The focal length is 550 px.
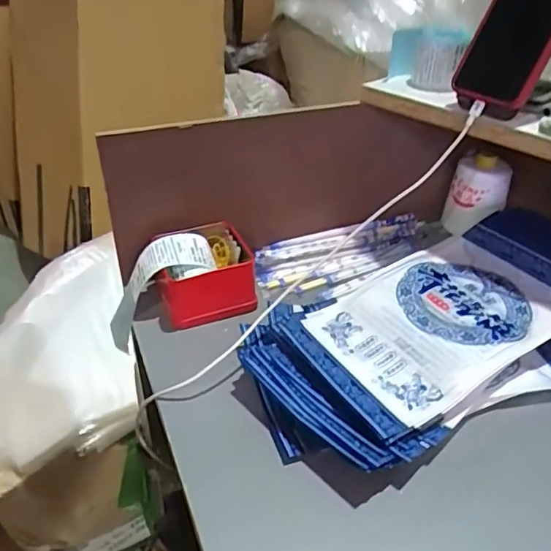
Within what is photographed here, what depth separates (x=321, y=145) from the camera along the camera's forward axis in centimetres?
63.8

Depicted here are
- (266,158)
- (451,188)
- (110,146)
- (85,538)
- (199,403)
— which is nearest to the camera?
(199,403)

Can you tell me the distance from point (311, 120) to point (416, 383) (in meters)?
0.311

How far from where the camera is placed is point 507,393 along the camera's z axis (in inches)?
19.37

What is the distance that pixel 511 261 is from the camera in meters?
0.582

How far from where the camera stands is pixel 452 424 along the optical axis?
1.516 feet

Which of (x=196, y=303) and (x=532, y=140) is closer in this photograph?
(x=532, y=140)

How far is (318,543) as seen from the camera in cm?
39.5

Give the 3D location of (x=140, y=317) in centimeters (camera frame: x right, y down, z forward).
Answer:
(-14.8, 4.6, 59.8)

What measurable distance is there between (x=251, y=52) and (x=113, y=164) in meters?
1.009

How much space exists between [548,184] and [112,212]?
0.526 m

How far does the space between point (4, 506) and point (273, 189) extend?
0.563m

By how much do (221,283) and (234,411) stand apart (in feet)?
0.476

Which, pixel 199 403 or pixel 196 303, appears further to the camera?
pixel 196 303

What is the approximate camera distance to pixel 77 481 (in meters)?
0.755

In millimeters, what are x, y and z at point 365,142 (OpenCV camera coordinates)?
(105, -156, 636)

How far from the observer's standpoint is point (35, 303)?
0.937 meters

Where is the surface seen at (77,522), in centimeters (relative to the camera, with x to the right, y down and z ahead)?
(-29.0, 36.4, 80.2)

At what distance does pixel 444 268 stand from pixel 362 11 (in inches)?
33.23

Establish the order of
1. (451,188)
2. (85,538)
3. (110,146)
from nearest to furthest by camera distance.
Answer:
(110,146), (451,188), (85,538)

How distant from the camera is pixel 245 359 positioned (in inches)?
19.35

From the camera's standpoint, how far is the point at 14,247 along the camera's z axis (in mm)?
1849

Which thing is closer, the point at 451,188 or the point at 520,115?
the point at 520,115
